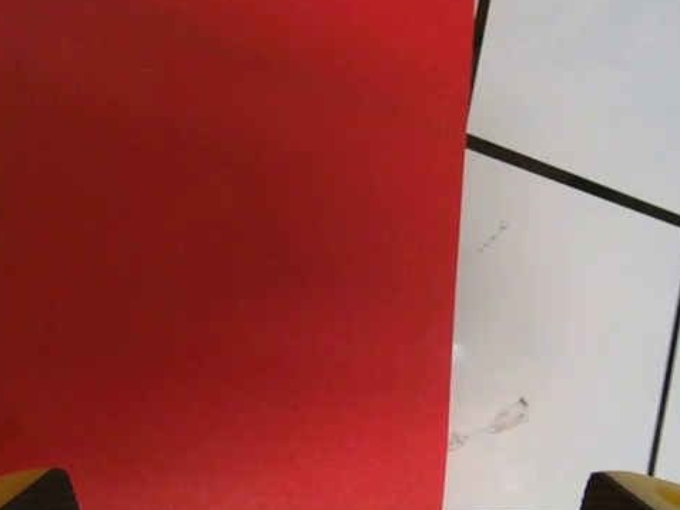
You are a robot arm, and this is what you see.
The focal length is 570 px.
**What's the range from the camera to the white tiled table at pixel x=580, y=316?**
169 mm

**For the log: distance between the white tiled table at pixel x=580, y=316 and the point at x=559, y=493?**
53 mm

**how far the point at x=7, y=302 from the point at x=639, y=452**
186 mm

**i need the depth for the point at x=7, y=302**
104 mm

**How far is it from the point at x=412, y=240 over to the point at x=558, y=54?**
71 mm

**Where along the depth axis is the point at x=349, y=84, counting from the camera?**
135 mm

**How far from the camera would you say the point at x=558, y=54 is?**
164 mm

